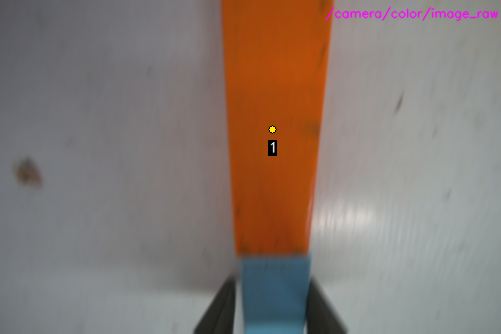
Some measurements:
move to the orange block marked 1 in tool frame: Right: 0 centimeters, then up: 7 centimeters, then back: 0 centimeters.
